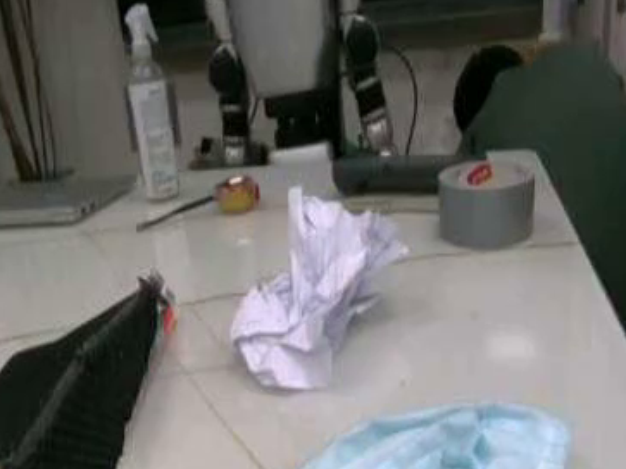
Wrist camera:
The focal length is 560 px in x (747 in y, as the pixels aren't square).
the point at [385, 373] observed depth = 40.3 centimetres
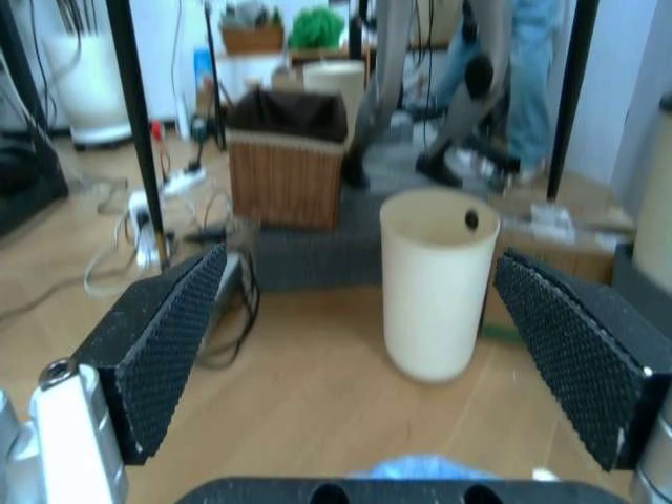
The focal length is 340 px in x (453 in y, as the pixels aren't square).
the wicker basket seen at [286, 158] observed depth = 89.0 centimetres
